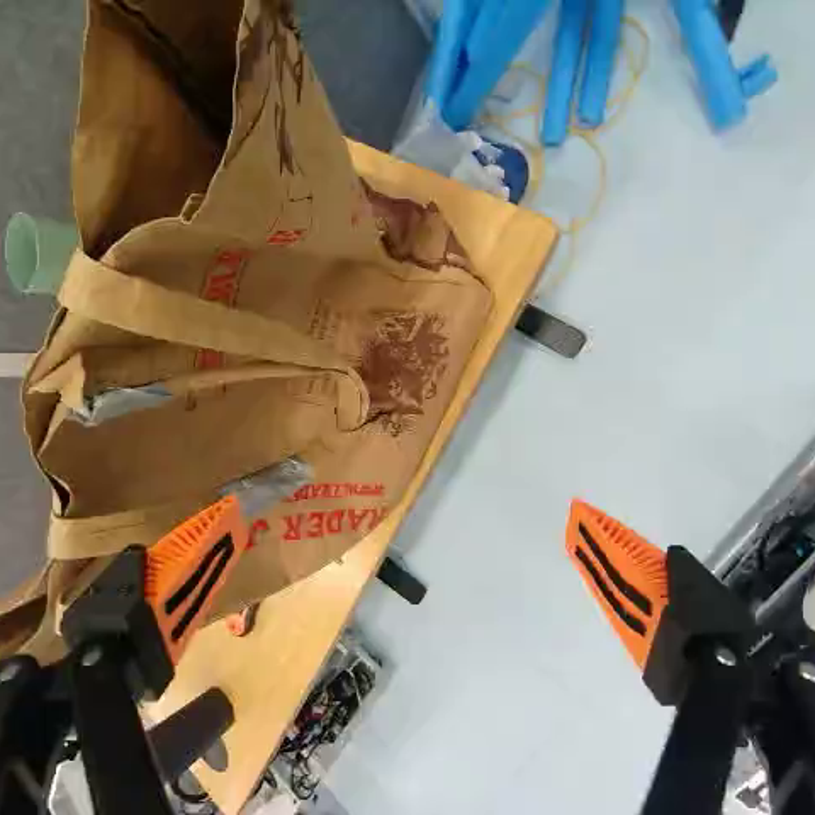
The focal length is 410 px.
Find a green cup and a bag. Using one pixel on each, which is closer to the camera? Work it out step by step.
Green cup: pixel (39, 245), depth ≈ 43.5 cm
Bag: pixel (228, 207), depth ≈ 13.6 cm
Depths: 13.6 < 43.5
Closer to the camera: bag
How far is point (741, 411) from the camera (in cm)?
86.2
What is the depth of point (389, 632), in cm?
137.0
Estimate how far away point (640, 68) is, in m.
0.872
